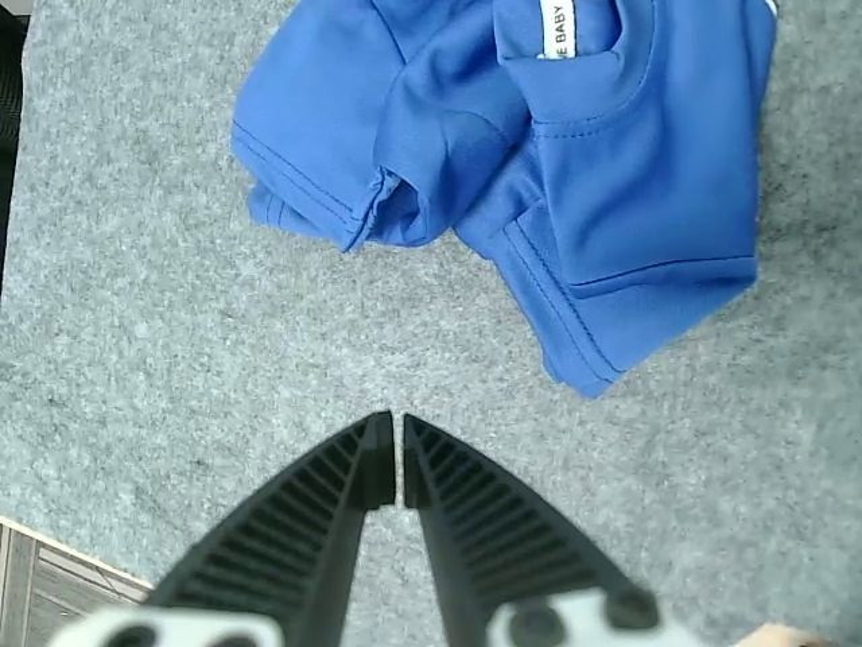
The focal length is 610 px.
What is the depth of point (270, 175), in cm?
28.5
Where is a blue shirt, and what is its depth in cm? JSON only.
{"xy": [581, 175], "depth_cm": 20.1}
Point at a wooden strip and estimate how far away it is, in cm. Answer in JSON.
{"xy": [54, 593], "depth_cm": 122.6}
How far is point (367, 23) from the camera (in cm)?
25.7
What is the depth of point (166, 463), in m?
0.333
